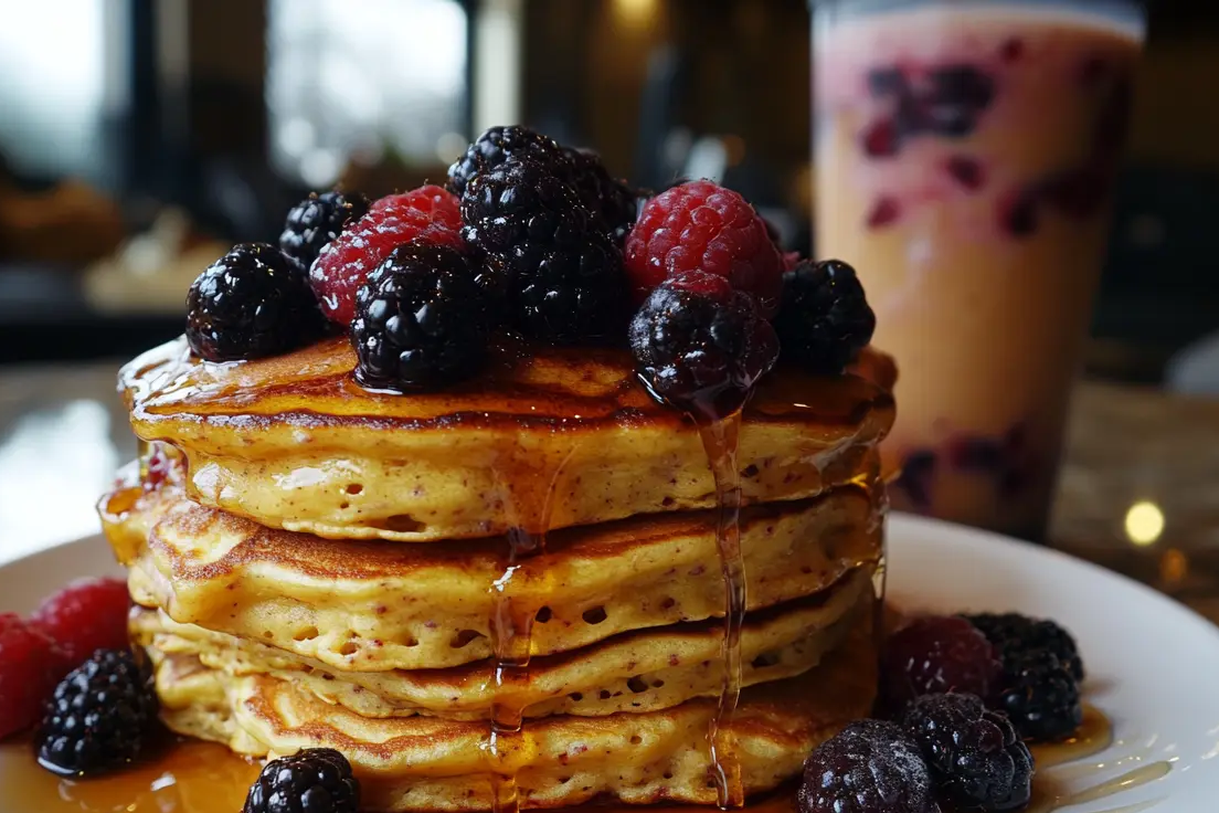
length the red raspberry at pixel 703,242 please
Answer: 2.3 cm
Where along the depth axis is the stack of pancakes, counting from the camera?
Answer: 25.8 cm
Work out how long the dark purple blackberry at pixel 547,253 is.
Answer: 3.1 cm
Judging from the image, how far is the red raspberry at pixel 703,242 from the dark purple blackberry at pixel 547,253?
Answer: 2.4 cm
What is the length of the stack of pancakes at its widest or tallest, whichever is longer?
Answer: 11.4 cm
